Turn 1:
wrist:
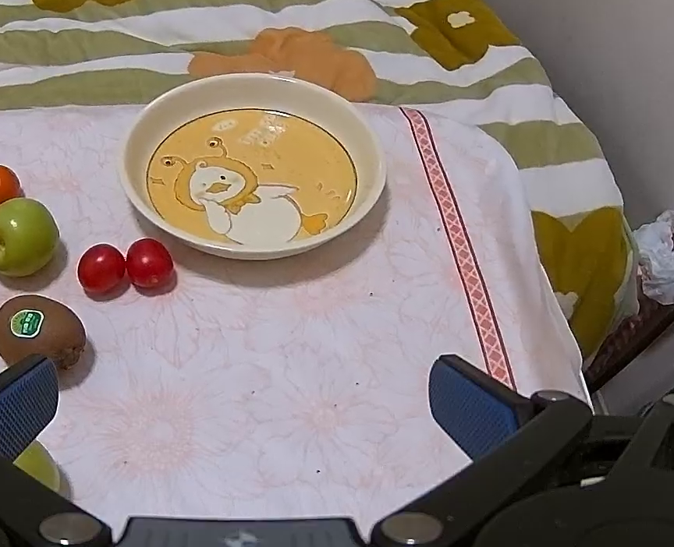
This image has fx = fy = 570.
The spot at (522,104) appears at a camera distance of 31.3 inches.
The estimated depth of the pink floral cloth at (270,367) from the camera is 13.9 inches.
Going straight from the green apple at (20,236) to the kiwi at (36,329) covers 2.9 inches.
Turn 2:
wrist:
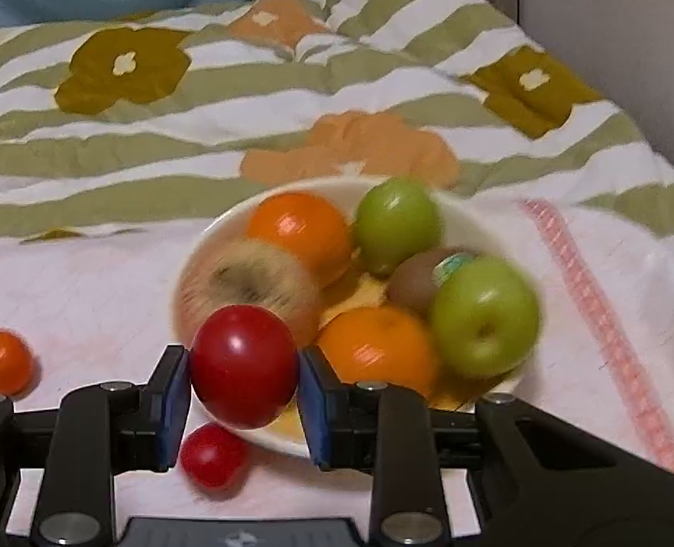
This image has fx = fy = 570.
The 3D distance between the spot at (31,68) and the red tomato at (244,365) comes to 42.2 inches.
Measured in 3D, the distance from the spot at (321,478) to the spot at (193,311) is 3.9 inches.
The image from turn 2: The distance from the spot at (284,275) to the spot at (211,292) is 1.4 inches.
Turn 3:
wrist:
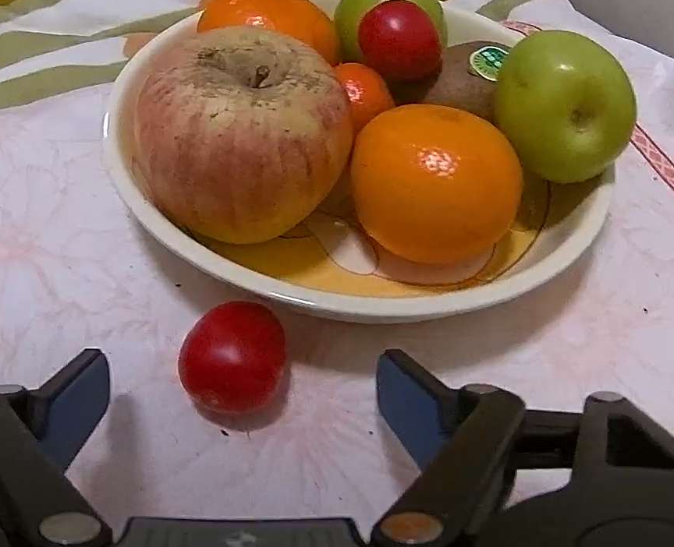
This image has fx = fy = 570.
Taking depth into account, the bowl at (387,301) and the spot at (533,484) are 2.6 inches apart.
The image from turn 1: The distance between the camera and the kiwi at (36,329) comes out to 11.8 inches.
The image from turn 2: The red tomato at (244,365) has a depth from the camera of 5.2 inches.
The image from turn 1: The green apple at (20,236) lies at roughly 13.2 inches from the camera.
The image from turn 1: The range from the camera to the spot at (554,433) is 3.2 inches.
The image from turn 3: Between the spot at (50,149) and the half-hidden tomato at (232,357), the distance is 6.2 inches.
